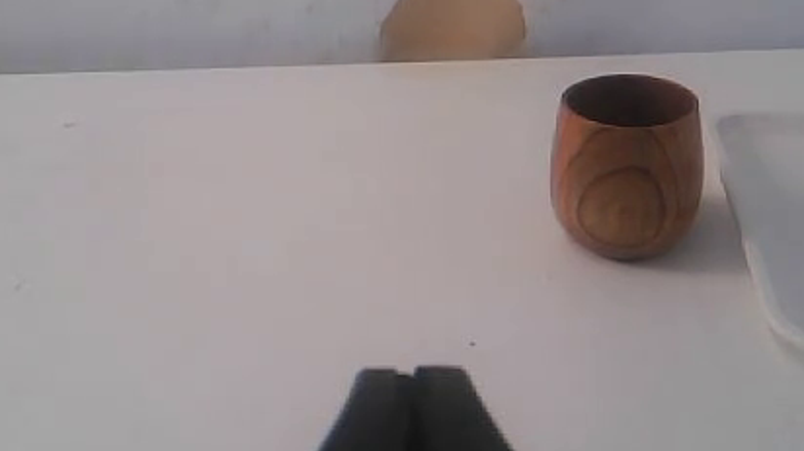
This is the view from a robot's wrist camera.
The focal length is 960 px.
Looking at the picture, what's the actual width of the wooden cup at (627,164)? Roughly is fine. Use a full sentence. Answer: From the image, the width of the wooden cup at (627,164) is estimated at 7cm.
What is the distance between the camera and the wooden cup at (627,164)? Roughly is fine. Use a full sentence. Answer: The distance from the camera to the wooden cup at (627,164) is 45cm.
